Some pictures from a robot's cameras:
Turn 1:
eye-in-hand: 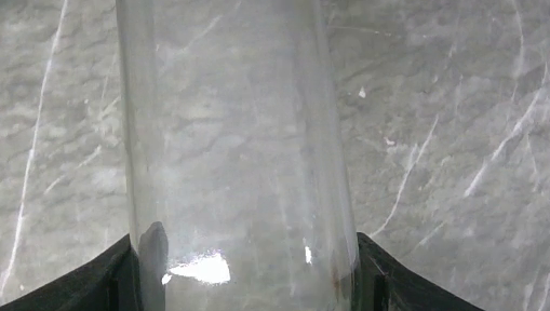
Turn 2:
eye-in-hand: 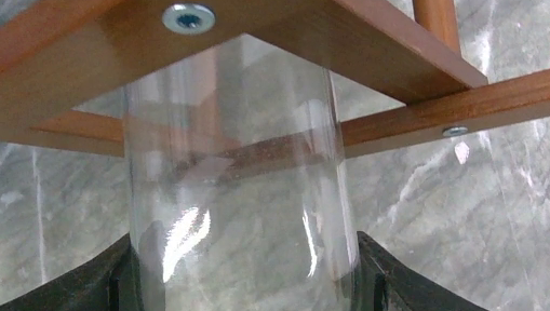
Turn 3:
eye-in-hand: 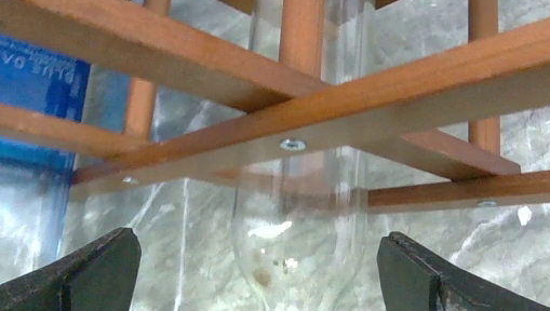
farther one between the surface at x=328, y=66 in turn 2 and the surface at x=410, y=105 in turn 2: surface at x=410, y=105 in turn 2
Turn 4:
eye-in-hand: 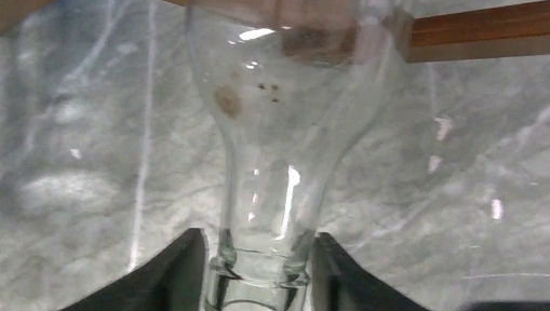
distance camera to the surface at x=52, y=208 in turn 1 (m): 0.290
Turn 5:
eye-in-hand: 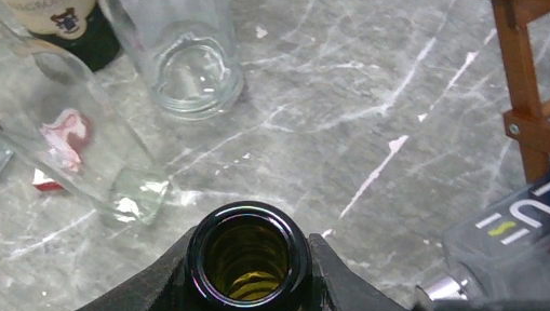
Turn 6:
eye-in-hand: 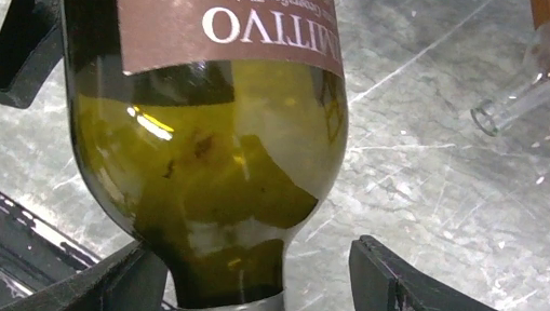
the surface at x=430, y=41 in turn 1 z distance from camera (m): 0.293
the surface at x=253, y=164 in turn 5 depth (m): 0.426
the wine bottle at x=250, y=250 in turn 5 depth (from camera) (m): 0.137
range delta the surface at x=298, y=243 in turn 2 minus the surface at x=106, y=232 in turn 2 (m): -0.092
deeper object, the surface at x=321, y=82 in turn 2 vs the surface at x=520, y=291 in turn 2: surface at x=520, y=291 in turn 2
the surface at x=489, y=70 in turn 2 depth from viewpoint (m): 0.249
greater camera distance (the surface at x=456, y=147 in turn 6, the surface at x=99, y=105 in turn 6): surface at x=456, y=147 in turn 6
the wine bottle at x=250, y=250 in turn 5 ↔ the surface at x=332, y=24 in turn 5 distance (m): 0.388
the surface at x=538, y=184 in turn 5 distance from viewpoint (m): 0.328
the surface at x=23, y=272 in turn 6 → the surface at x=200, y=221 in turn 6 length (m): 0.412
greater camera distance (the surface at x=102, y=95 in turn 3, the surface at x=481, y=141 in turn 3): surface at x=102, y=95 in turn 3
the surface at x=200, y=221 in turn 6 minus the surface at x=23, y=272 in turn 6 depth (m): -0.332
